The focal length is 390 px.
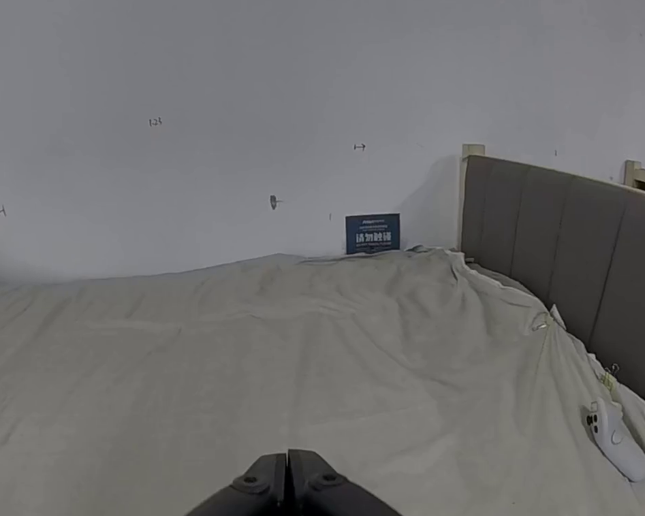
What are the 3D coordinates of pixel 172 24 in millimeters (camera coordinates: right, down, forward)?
(-427, -704, 963)

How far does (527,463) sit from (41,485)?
621 millimetres

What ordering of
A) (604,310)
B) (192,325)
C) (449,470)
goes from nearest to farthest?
(449,470), (604,310), (192,325)

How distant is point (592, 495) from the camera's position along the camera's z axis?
328mm

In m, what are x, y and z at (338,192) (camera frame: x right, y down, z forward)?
(0.051, -0.201, 1.187)

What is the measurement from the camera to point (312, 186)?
117.1 centimetres

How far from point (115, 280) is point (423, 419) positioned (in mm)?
997

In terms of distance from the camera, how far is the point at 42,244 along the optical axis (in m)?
1.099

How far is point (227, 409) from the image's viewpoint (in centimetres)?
52.1

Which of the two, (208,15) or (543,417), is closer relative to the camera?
(543,417)

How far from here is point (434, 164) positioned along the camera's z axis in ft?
3.915

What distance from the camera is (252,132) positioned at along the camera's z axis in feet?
3.604

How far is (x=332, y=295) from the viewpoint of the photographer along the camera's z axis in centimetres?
86.5

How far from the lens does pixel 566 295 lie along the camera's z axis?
648 millimetres

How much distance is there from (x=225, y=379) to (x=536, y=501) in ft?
1.579

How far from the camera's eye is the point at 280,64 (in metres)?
1.047

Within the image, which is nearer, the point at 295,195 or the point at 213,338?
the point at 213,338

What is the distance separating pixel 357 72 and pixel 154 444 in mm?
1078

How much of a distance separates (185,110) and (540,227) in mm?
983

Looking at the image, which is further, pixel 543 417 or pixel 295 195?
pixel 295 195

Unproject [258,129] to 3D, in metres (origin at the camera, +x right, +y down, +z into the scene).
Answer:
(-0.184, -0.382, 1.098)

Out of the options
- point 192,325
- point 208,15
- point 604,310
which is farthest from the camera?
point 208,15

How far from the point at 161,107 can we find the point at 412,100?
75.8cm
